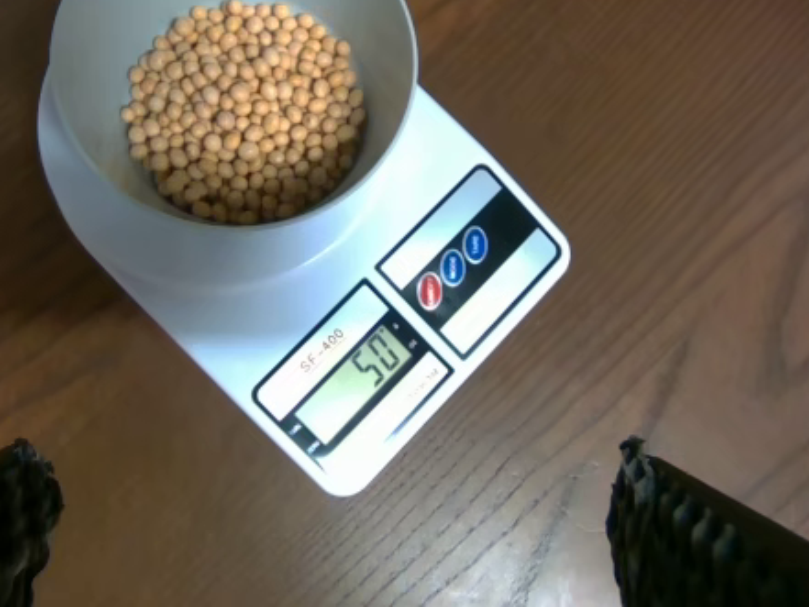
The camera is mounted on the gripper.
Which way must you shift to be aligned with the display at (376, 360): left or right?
Right
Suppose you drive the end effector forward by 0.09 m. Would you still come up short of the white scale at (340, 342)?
Yep
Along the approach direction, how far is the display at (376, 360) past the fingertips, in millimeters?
137 mm
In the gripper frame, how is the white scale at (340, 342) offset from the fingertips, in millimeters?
Right 1 mm, down 60 mm, forward 139 mm
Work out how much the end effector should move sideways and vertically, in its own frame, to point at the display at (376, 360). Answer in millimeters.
Right 17 mm, down 68 mm
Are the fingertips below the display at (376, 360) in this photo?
Yep
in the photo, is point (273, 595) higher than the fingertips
Nope
